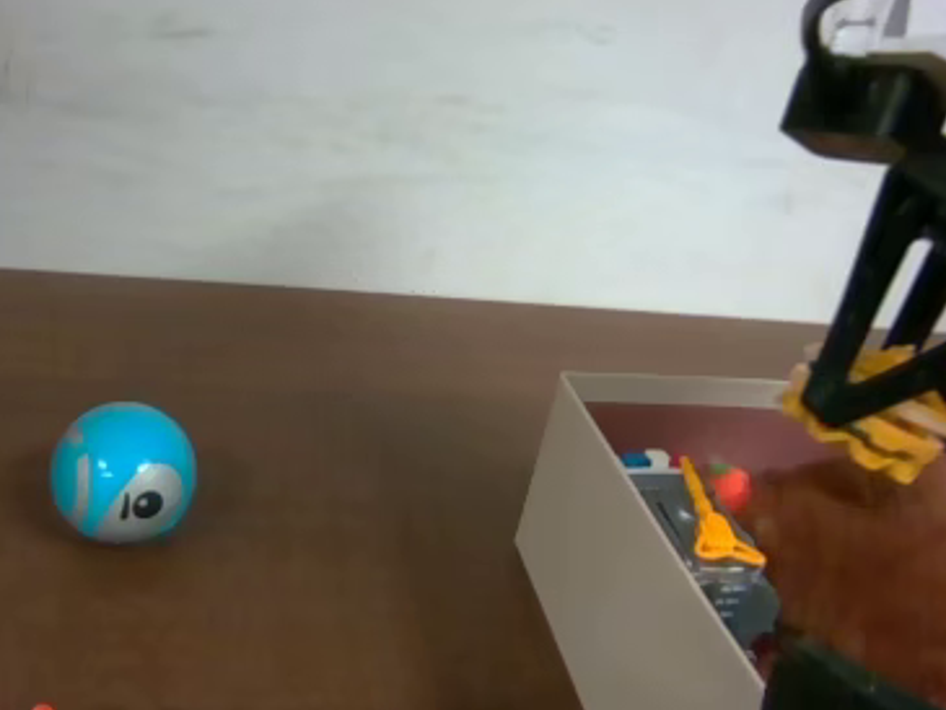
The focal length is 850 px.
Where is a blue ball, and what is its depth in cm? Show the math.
Location: (123, 459)
Endpoints: (53, 472), (195, 472)
Span in pixels = 195 - 53 = 142 px
Physical span ≈ 5.6 cm
Depth = focal length × physical span / span in pixels = 850 × 5.6 / 142 = 33.5 cm
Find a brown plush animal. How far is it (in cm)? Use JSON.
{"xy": [900, 563], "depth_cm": 31.4}
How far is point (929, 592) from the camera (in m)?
0.310
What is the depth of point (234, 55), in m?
0.538
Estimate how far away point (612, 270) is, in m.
0.648
